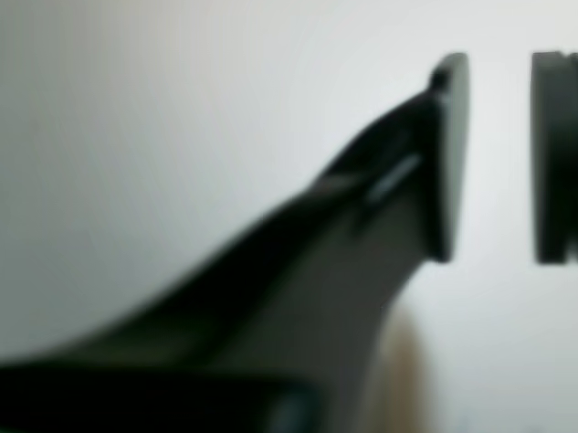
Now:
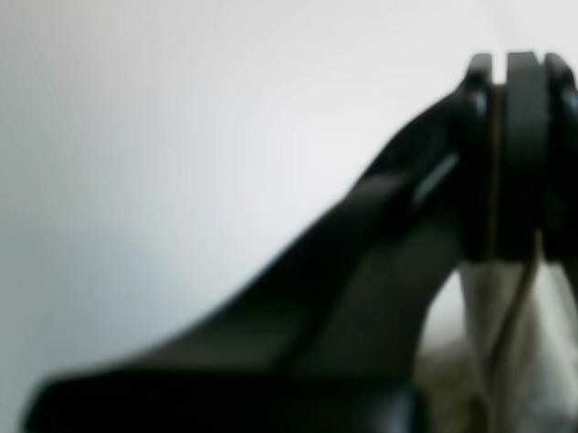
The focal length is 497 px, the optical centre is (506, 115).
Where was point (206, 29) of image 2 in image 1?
[427, 22]
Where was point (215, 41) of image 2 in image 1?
[435, 31]
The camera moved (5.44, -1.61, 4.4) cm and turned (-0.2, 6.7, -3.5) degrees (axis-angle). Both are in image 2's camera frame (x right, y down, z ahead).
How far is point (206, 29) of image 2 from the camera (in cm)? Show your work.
In image 1: (427, 22)
Lens distortion: small
Corrected for the turn = (427, 22) rotated by (0.2, -6.7, 3.5) degrees = (372, 11)
Parallax in x = 372 − 206 = 166 px
Pixels from centre = 372 − 506 = -134 px
Depth = (focal length × move right − pixels from centre × move ahead) / parallax = (497 × 5.44 − (-134) × 4.4) / 166 = (2703.68 − (-589.6)) / 166 = 3293.28 / 166 = 19.8 cm
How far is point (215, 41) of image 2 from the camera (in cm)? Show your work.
In image 1: (435, 31)
Lens distortion: small
Corrected for the turn = (435, 31) rotated by (0.2, -6.7, 3.5) degrees = (380, 21)
Parallax in x = 380 − 215 = 165 px
Pixels from centre = 380 − 506 = -126 px
Depth = (focal length × move right − pixels from centre × move ahead) / parallax = (497 × 5.44 − (-126) × 4.4) / 165 = (2703.68 − (-554.4)) / 165 = 3258.08 / 165 = 19.7 cm
